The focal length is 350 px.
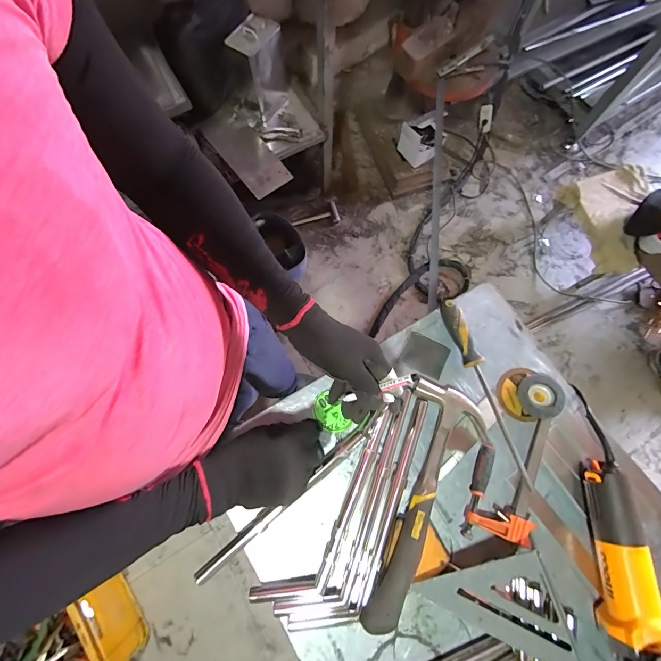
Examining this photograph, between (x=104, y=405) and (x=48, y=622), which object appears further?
(x=48, y=622)

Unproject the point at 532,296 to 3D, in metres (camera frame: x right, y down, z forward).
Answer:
(0.910, -0.152, 1.567)

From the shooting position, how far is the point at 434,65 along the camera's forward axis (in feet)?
3.935

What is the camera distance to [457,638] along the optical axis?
0.474m

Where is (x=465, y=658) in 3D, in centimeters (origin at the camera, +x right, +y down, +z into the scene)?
(18.1, 43.9, 46.6)

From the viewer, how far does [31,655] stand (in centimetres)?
111.7

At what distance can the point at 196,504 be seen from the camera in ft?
1.308

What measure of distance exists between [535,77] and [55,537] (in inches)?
95.68

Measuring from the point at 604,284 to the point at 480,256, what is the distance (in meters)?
0.561

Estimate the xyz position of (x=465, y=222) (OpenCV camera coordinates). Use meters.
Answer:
(0.640, -0.514, 1.651)

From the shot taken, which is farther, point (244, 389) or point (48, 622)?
point (48, 622)

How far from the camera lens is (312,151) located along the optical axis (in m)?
1.676

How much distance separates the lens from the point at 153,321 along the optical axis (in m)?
0.292

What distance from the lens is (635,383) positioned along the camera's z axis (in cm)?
143.3

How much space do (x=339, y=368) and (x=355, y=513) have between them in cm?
22.5

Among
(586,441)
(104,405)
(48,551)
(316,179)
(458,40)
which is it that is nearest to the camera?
(104,405)

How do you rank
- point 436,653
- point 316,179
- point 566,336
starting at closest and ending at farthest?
point 436,653
point 566,336
point 316,179

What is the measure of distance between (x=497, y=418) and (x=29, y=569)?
22.74 inches

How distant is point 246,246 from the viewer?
1.353 feet

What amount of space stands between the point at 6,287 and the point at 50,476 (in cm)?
16.4

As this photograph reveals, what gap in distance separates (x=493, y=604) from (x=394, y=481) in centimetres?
19.0

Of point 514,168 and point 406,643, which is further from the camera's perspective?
point 514,168

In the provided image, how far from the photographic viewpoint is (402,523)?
1.633 feet
